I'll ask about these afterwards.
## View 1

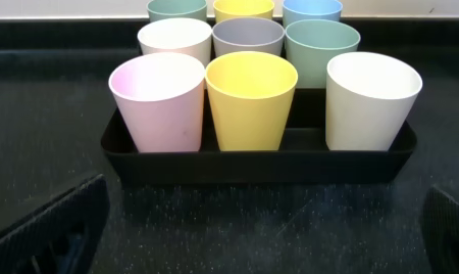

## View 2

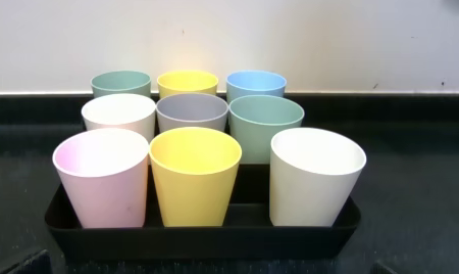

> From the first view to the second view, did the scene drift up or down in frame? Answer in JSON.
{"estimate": "down"}
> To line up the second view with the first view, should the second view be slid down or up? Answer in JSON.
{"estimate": "up"}
